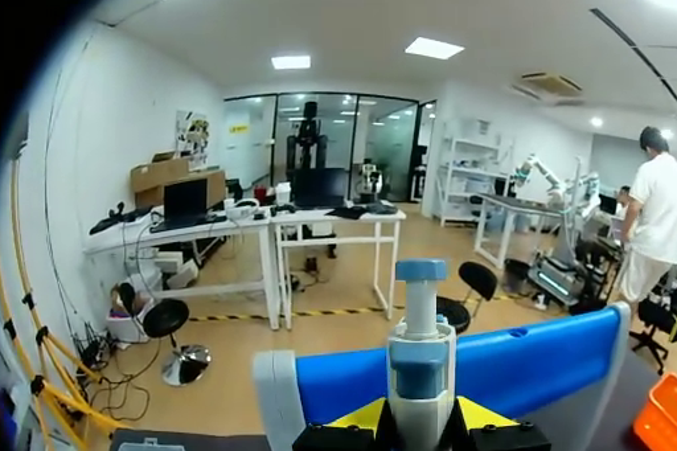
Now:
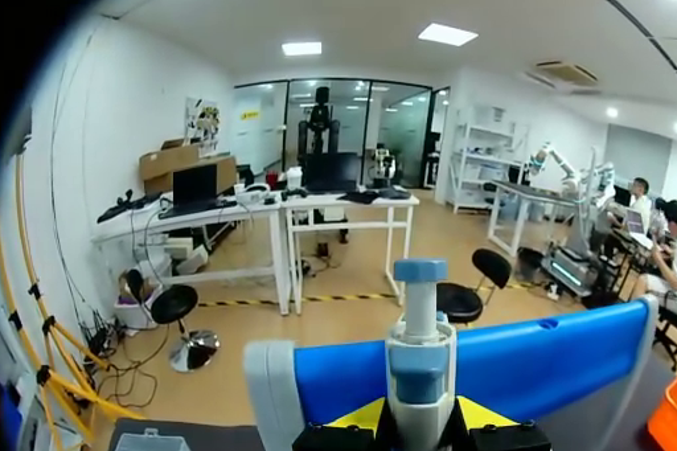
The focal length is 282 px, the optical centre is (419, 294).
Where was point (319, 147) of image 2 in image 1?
[307, 162]
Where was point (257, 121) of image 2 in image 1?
[246, 134]
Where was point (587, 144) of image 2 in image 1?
[572, 155]
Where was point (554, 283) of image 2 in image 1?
[541, 293]
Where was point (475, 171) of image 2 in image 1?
[461, 184]
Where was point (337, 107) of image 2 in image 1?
[325, 121]
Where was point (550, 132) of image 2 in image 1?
[535, 144]
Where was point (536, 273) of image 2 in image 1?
[523, 284]
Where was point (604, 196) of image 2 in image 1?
[590, 205]
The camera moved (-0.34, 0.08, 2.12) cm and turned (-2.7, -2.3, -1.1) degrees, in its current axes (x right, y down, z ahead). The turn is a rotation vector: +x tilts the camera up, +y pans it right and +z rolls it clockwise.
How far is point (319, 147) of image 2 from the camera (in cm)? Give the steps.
Match in image 1: (307, 162)
Lens distortion: too large to triangulate
Depth: about 240.6 cm
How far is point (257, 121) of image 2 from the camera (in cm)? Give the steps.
Match in image 1: (246, 134)
Lens distortion: too large to triangulate
Depth: about 396.4 cm
